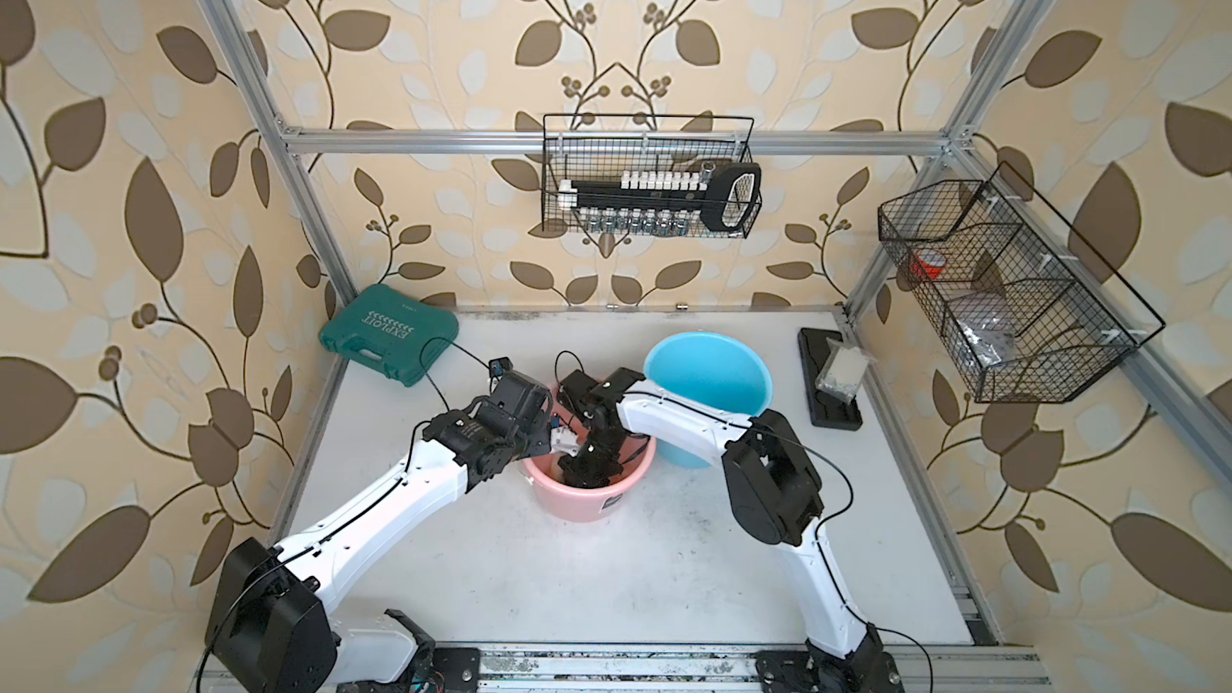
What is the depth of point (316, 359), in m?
1.095
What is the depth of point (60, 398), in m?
0.572
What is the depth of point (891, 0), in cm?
78.1
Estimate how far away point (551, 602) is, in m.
0.829
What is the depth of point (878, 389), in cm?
113.3
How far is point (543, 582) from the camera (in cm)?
84.3
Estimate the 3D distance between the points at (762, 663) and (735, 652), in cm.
4.0
